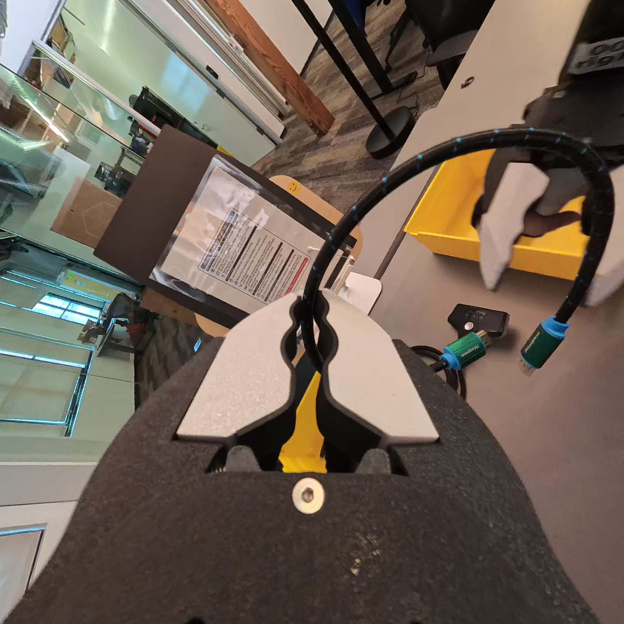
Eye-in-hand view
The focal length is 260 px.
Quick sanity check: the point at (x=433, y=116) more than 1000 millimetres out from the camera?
No.
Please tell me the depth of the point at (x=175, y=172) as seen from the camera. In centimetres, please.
49.2 centimetres.
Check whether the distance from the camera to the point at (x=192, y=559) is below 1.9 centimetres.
No.
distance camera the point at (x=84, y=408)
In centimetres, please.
365.4 centimetres.
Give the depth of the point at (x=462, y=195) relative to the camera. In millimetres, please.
561 millimetres.
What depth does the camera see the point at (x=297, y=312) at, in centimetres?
11.9 centimetres.
